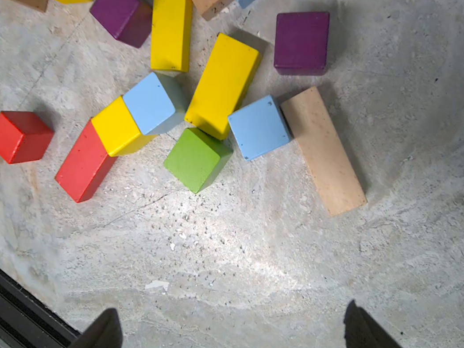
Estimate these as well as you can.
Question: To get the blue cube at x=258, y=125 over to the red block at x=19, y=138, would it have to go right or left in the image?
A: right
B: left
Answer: B

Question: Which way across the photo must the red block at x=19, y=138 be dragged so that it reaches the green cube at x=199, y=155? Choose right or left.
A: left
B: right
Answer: B

